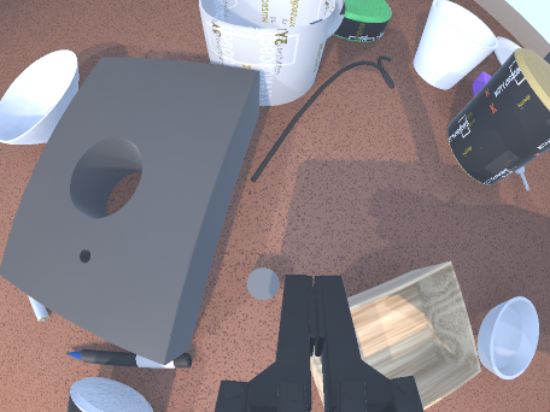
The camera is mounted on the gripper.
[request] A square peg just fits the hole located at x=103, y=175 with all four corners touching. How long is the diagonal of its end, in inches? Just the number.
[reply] 2.0
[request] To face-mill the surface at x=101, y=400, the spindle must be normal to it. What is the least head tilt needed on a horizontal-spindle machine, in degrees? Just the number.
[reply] 0
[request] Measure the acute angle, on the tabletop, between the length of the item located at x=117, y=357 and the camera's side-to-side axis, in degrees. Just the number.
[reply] 7
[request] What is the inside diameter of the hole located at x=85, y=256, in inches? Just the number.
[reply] 0.3
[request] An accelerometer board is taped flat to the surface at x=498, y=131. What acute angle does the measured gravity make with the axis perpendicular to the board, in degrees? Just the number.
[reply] 90
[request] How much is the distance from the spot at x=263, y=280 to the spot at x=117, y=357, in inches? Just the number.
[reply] 4.4
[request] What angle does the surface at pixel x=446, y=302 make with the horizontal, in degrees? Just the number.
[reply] 90
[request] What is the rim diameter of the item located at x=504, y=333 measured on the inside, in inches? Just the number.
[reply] 2.4
